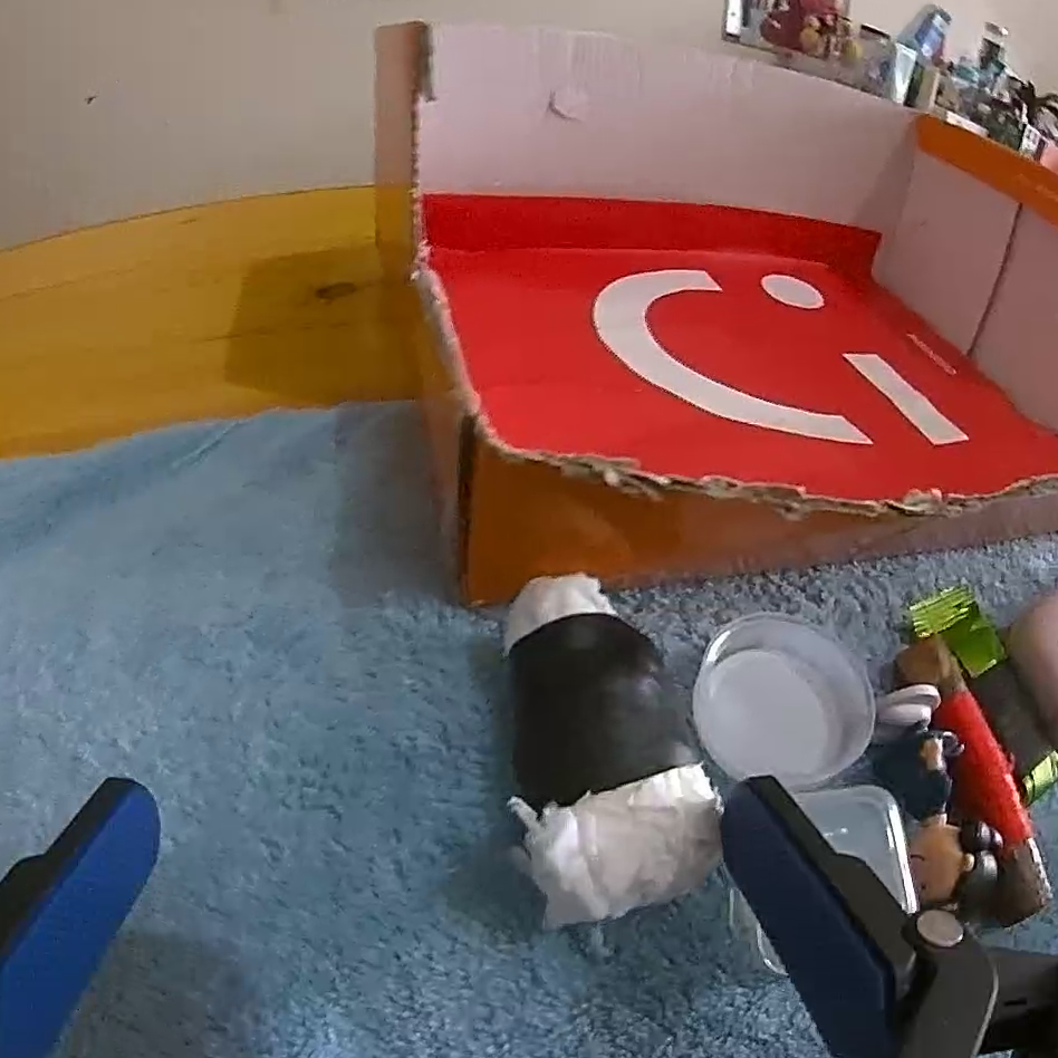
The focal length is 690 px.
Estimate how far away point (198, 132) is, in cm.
102.3
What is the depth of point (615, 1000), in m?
0.099
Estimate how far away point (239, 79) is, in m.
0.956
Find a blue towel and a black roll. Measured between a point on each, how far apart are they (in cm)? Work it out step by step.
Blue towel: pixel (328, 1044), depth ≈ 9.5 cm
Black roll: pixel (595, 717), depth ≈ 11.6 cm
Offset in the image plane ≈ 7.0 cm
Depth offset = 11.6 − 9.5 = 2.1 cm
Straight-line distance = √(offset in the image plane² + depth offset²) = √(7.0² + 2.1²) = 7.3 cm
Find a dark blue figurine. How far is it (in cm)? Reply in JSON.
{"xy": [912, 767], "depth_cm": 11.2}
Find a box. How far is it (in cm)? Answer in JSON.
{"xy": [744, 314], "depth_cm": 25.3}
